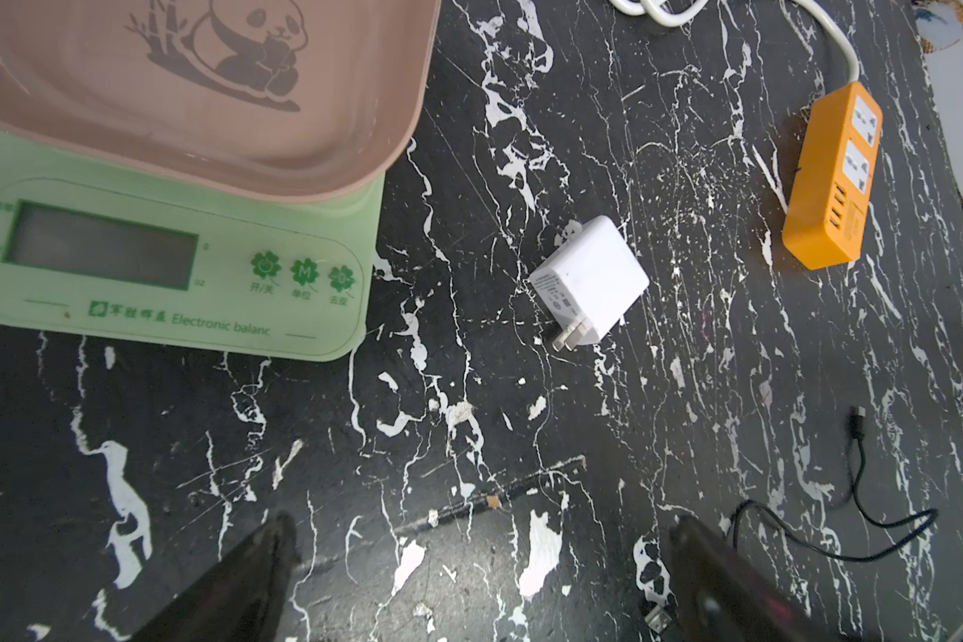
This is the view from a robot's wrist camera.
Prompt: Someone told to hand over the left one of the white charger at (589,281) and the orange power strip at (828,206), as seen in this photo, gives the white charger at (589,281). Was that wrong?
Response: no

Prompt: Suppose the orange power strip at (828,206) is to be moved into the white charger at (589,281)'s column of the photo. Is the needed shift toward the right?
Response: no

